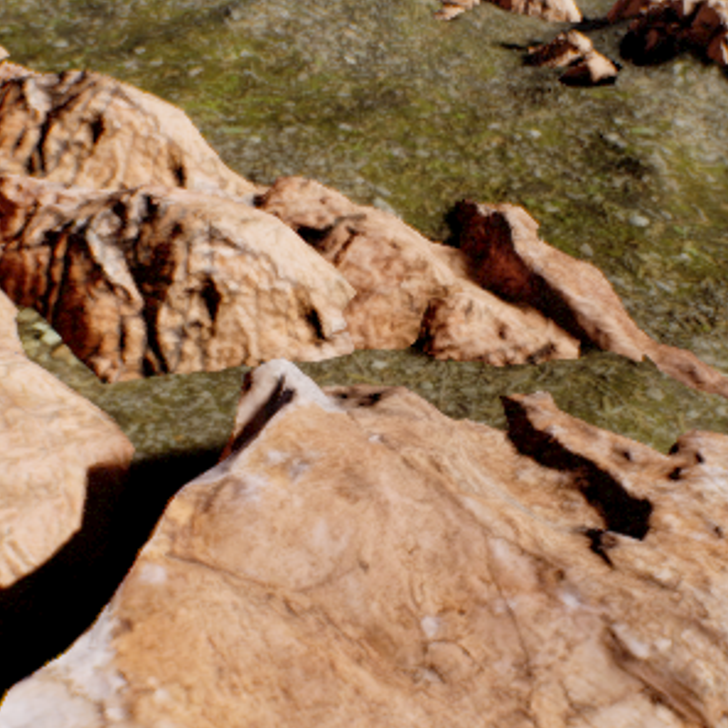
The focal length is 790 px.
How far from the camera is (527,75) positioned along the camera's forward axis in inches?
2785

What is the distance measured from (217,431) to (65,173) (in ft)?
70.8

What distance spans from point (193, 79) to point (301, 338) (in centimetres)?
3578

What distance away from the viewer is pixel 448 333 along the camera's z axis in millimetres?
37820

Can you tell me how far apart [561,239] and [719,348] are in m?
13.2

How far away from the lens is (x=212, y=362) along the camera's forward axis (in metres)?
36.4

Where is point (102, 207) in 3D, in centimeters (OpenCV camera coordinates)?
(-1217, -736, 3808)

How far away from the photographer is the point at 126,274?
3688 centimetres

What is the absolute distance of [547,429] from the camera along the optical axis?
3028 cm

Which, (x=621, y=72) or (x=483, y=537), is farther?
(x=621, y=72)

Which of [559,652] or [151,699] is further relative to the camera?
[559,652]

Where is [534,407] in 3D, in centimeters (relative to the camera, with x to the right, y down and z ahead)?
(736, 182, 3298)

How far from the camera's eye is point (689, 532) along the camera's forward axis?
874 inches

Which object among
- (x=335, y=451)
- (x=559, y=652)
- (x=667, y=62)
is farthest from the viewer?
(x=667, y=62)

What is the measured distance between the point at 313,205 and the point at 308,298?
8.70 metres

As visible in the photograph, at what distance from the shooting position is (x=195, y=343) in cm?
3626

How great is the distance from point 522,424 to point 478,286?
498 inches

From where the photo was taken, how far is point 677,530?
22371mm

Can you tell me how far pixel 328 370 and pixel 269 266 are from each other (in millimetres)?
5601

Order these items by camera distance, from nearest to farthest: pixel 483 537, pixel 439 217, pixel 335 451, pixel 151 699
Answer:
1. pixel 151 699
2. pixel 483 537
3. pixel 335 451
4. pixel 439 217

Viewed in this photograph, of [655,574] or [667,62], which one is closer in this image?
[655,574]

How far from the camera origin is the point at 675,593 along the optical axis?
18.7 metres

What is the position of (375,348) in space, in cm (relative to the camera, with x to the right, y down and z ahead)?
(68, -79, 3850)
